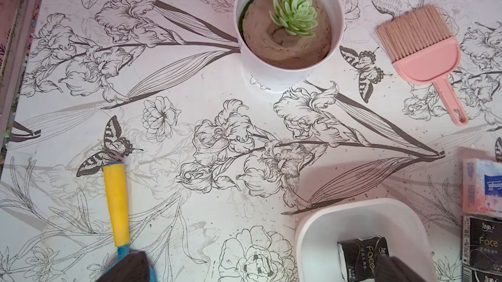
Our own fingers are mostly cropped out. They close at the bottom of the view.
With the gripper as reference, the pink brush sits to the right.
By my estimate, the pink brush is 41 cm from the camera.
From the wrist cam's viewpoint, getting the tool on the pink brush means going up.
